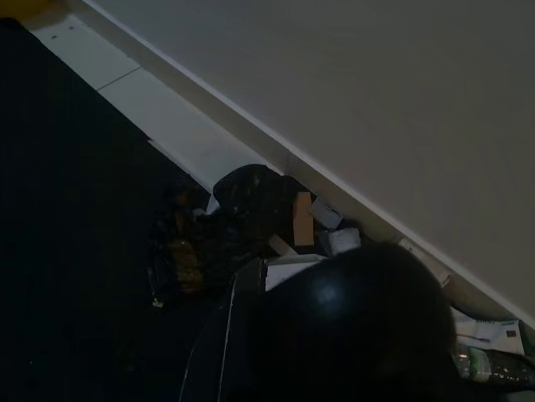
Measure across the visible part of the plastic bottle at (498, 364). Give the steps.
Physical size ≈ 5.4 cm
Edges: (495, 384), (501, 352)
Apparent size = √((501 - 495)² + (384 - 352)²) = 33 px
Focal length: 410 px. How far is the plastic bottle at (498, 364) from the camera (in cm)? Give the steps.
Depth = focal length × physical size / apparent size = 410 × 5.4 / 33 = 67.1 cm
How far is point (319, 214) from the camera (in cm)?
84.7
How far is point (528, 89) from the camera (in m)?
0.48
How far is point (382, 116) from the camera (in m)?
0.65
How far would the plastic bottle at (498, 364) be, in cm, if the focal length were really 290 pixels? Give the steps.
Depth = focal length × physical size / apparent size = 290 × 5.4 / 33 = 47.5 cm
